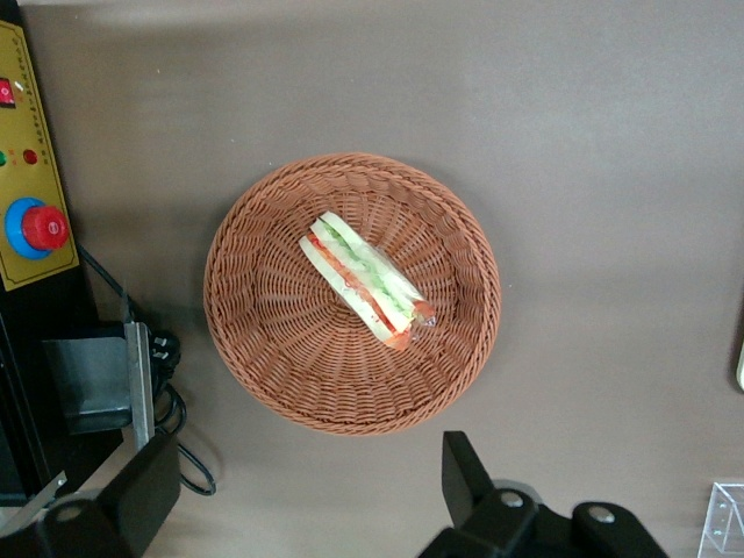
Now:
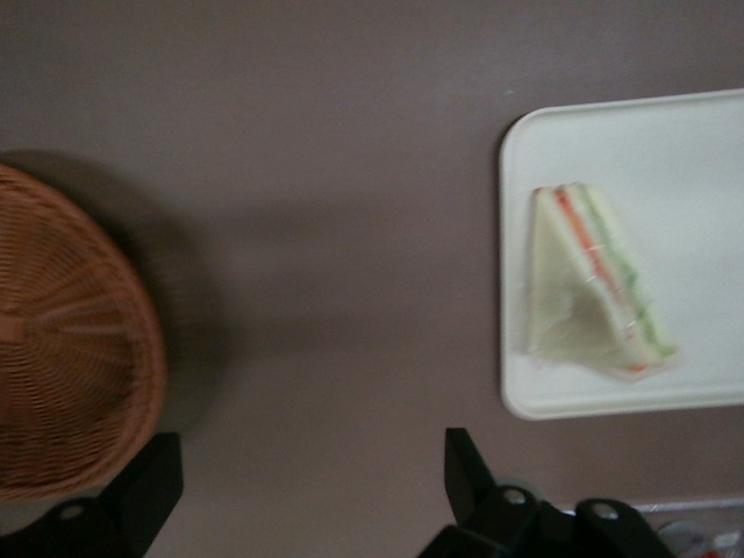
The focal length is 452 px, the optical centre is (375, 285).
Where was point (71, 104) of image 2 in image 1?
[442, 123]
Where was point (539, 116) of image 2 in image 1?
out of view
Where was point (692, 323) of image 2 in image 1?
out of view
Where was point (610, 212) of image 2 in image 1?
out of view
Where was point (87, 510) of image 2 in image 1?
on the gripper
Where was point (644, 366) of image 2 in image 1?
out of view
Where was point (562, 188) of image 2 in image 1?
out of view
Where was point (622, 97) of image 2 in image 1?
out of view
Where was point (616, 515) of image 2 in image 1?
on the gripper
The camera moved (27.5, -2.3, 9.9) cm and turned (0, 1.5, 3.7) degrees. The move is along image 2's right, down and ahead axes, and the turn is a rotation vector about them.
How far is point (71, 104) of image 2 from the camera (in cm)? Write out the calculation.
Match in image 1: (442, 123)
Lens distortion: small
With the camera's turn undone = (442, 123) rotated by (0, -1.5, -3.7) degrees = (419, 120)
Shift in x = 419 - 71 = 348 px
Pixels from centre = 419 - 375 = 44 px
Depth = (focal length · move right - pixels from centre · move ahead) / shift = (452 · 27.5 - 44 · 9.9) / 348 = (12430 - 435.6) / 348 = 11994.4 / 348 = 34.5 cm
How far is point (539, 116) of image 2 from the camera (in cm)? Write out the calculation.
Match in image 1: out of view, so can't triangulate
Estimated depth ≈ 33.9 cm
